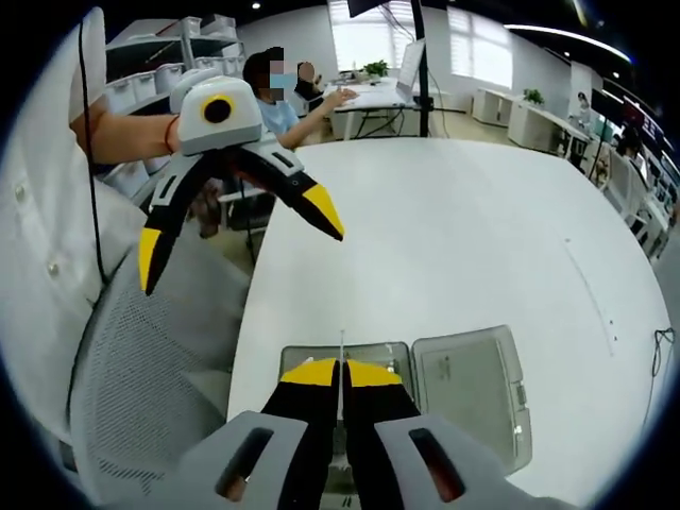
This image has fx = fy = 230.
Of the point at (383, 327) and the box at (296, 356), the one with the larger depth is the point at (383, 327).
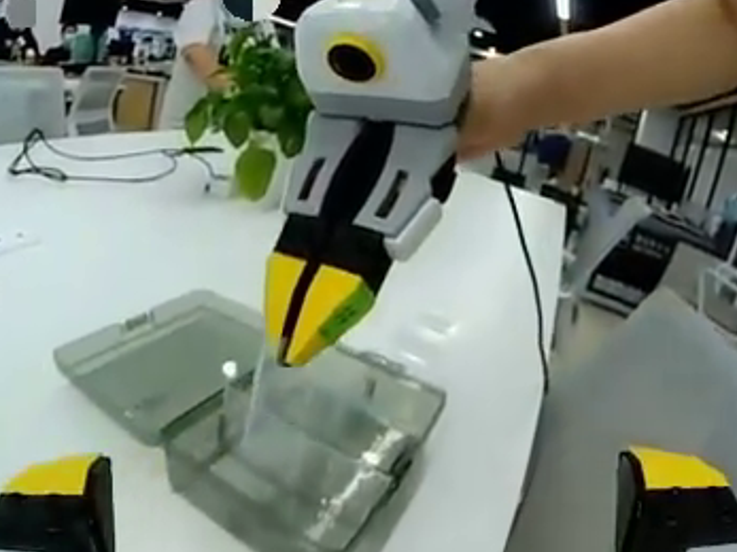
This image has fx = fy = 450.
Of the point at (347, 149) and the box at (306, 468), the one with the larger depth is the box at (306, 468).
